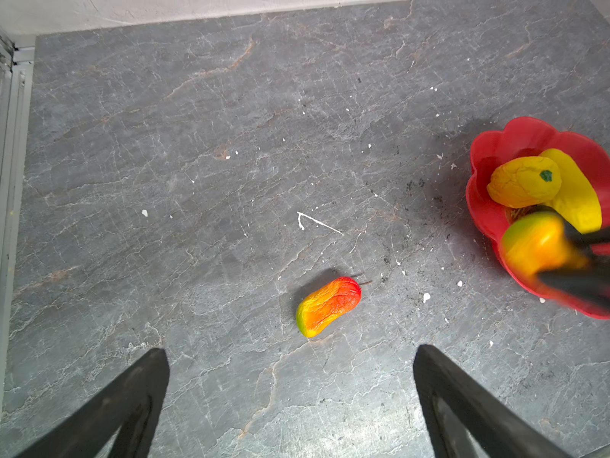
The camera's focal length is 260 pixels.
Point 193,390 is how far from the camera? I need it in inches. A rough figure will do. 11
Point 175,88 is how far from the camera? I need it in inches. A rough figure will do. 15
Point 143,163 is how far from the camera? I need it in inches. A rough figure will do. 14
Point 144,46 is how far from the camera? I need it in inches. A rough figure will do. 16
